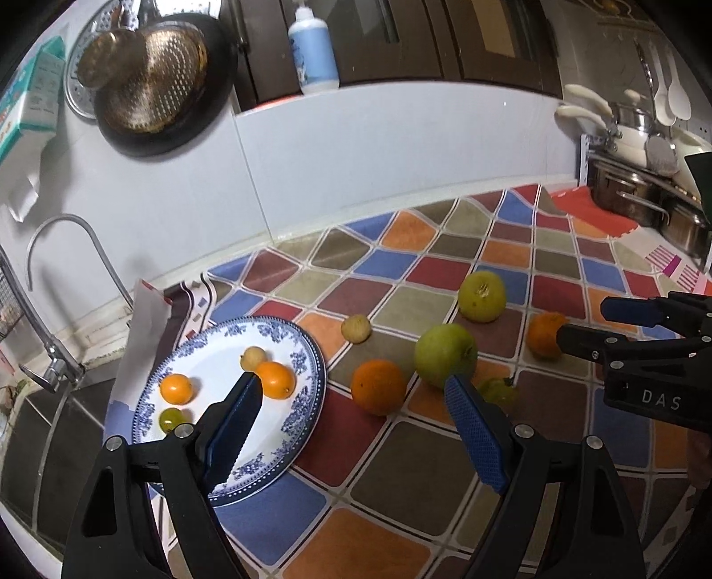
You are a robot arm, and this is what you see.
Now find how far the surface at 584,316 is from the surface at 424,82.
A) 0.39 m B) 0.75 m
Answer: A
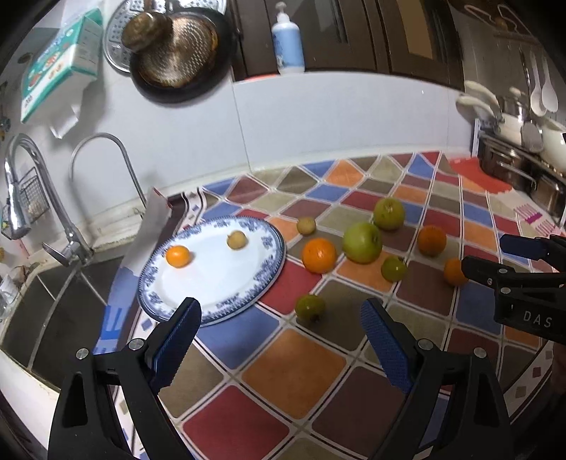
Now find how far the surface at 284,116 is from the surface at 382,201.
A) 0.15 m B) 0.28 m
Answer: B
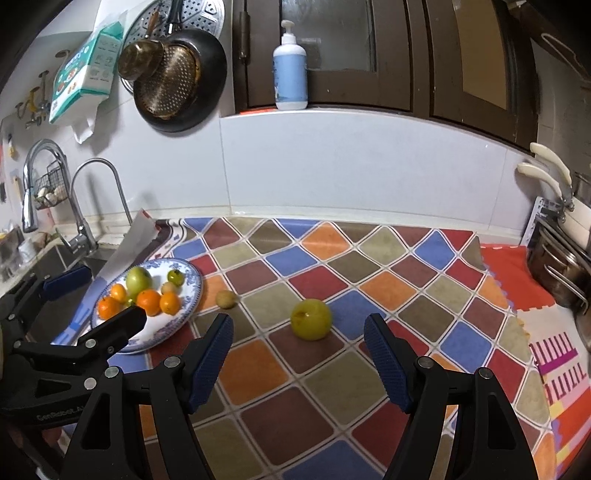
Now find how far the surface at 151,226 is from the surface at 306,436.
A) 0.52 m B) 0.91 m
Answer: A
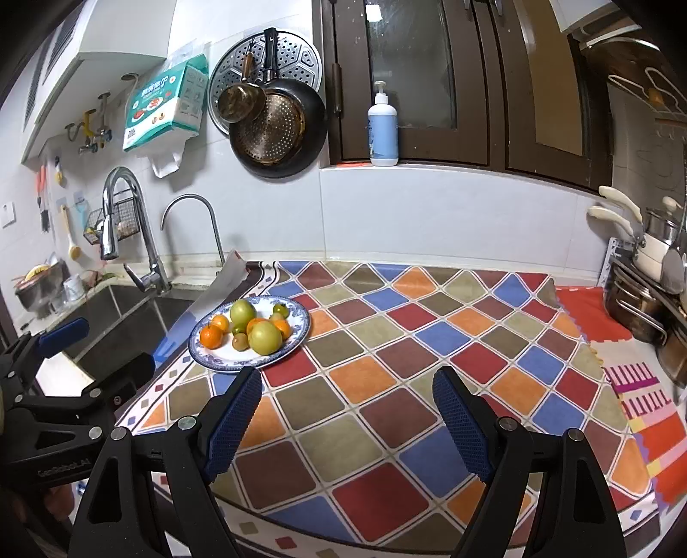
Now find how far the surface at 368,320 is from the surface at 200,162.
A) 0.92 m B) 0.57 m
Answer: B
